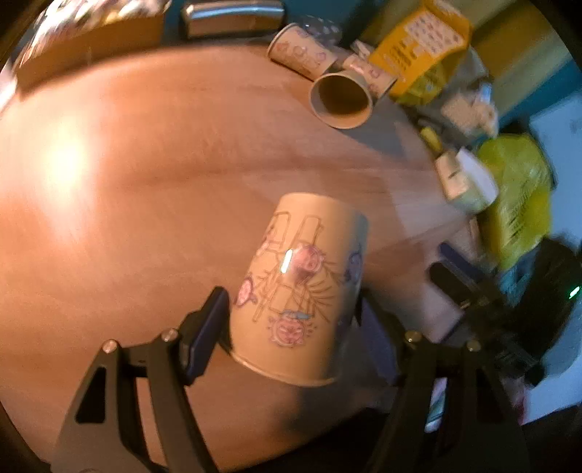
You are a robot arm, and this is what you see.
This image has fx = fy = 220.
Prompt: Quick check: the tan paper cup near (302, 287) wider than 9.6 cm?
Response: No.

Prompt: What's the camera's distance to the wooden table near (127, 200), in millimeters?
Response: 138 mm from the camera.

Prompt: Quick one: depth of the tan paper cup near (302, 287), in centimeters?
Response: The tan paper cup near (302, 287) sits about 9.5 cm away.

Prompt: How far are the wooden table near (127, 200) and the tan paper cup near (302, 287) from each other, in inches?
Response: Looks like 5.8 in.

